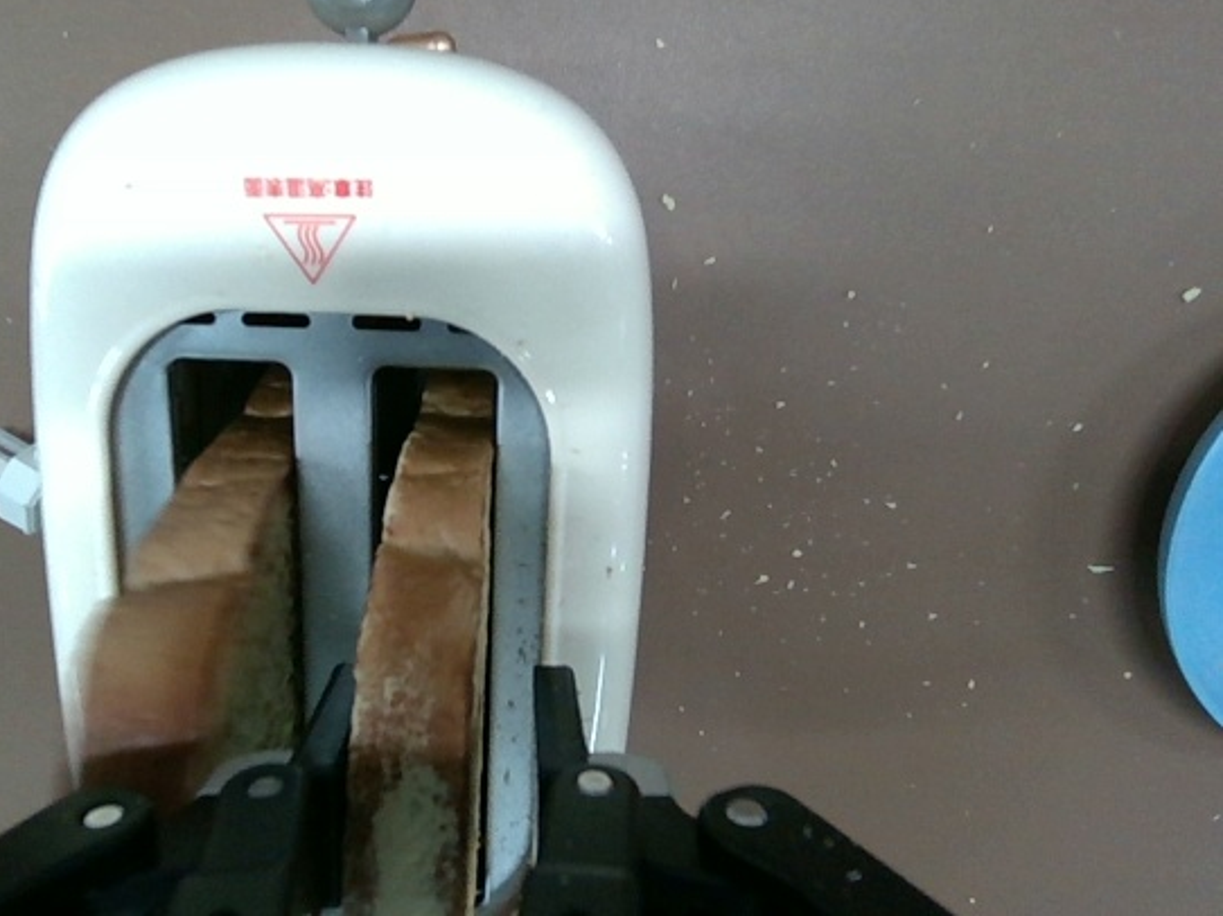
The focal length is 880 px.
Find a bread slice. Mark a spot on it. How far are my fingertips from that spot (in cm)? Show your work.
Where the fingertips would meet: at (454, 714), depth ≈ 16.4 cm
Bread slice: at (414, 802), depth ≈ 11.9 cm
Ahead = object depth − fingertip depth = 11.9 − 16.4 = -4.5 cm
Right of the fingertips ≈ -0.3 cm
Down from the fingertips ≈ -0.5 cm
Total distance = √(ahead² + right² + down²) = √((-4.5)² + (-0.3)² + (-0.5)²) = 4.5 cm
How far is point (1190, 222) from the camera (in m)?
0.313
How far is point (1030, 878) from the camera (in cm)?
38.0
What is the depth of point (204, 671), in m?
0.129
